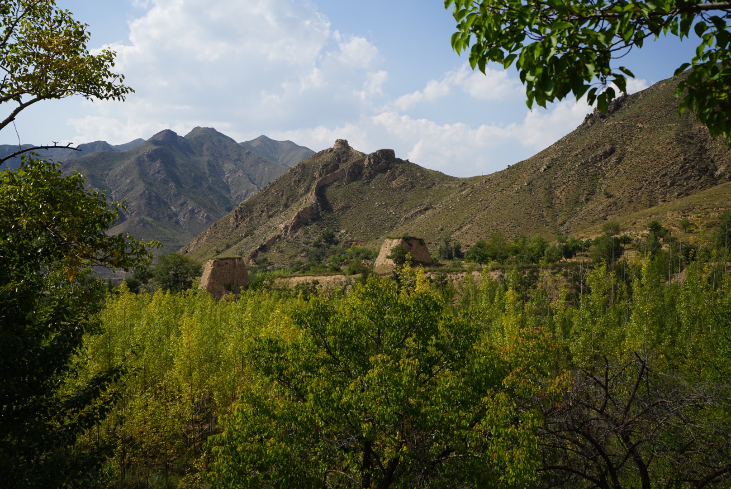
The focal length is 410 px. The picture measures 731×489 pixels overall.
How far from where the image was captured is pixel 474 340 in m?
8.48

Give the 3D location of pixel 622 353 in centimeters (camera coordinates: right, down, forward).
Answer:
(1022, 434, 1619)

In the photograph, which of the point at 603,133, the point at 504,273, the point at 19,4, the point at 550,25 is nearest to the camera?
the point at 550,25

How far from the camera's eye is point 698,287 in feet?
70.0

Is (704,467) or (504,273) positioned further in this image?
(504,273)

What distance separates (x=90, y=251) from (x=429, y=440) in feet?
20.9

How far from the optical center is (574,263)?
42.2m

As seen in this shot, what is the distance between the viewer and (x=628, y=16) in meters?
2.49

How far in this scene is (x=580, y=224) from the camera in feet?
182

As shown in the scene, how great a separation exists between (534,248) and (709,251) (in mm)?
18098

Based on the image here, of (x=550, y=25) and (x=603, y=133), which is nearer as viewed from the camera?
(x=550, y=25)

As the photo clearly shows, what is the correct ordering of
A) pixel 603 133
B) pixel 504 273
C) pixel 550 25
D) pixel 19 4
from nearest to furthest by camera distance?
pixel 550 25 → pixel 19 4 → pixel 504 273 → pixel 603 133

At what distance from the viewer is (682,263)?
36469mm

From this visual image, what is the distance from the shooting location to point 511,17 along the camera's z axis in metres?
2.74

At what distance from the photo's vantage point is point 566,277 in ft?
133

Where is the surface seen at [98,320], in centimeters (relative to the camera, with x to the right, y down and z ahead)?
(-711, 202, 1085)

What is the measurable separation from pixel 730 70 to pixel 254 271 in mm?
75247

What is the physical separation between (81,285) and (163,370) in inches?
401

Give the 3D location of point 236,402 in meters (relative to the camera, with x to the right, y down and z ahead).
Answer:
(-2.58, 3.15, 8.12)

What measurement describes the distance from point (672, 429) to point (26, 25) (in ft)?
42.9

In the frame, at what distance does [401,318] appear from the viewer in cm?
829

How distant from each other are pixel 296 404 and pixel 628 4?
7154mm

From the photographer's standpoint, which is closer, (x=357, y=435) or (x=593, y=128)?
(x=357, y=435)
